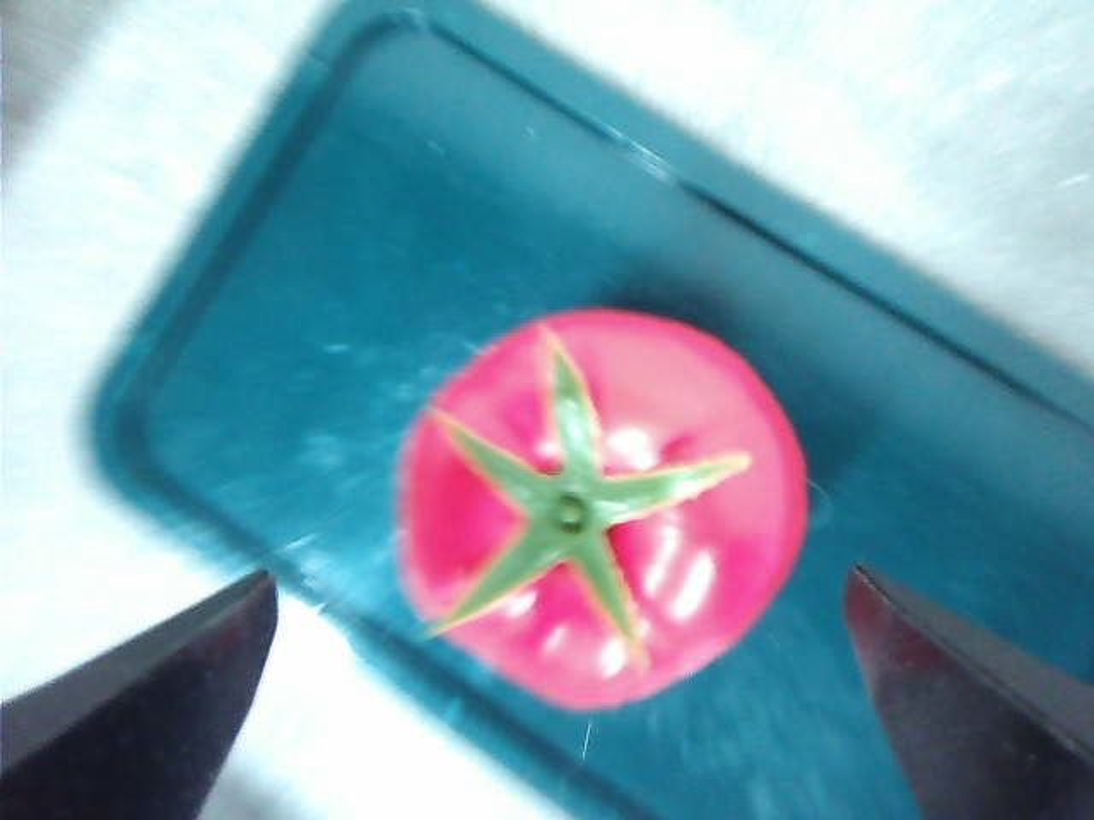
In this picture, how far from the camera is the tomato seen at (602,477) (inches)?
5.1in
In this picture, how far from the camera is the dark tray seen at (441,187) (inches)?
8.0in
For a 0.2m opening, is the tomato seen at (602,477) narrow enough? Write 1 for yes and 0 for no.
1
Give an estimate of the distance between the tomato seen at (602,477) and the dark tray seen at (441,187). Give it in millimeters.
107mm
